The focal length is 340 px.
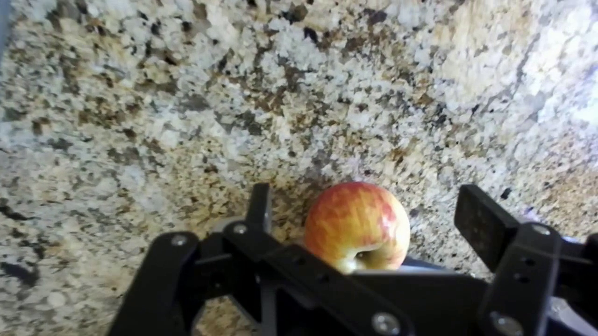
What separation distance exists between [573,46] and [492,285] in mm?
278

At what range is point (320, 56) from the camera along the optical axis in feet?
0.808

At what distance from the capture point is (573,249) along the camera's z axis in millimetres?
114

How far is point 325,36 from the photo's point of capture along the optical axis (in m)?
0.240

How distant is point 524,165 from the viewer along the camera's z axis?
315 mm

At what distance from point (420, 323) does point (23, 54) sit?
0.274 m

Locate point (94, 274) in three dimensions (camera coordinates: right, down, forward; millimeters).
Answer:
(-188, 96, 311)

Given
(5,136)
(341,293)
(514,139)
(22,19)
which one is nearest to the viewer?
(341,293)

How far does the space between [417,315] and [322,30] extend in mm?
205

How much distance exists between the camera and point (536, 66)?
0.888ft

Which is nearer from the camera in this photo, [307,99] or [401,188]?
[307,99]

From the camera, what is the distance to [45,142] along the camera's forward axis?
0.250 m

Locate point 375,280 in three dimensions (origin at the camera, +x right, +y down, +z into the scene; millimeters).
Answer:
(20, 30, 93)

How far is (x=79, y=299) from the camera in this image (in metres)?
0.322

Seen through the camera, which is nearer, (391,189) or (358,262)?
(358,262)

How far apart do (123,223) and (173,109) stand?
11.3 cm

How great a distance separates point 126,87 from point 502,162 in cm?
31.7

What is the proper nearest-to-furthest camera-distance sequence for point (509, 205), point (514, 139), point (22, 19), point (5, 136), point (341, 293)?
point (341, 293)
point (22, 19)
point (5, 136)
point (514, 139)
point (509, 205)

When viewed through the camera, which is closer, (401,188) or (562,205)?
(401,188)

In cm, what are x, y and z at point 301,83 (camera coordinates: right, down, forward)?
(0.0, -6.3, 25.4)

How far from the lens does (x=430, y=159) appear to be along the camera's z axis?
0.299 m

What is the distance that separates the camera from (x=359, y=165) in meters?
0.293

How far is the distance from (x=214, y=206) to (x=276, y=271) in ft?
0.711
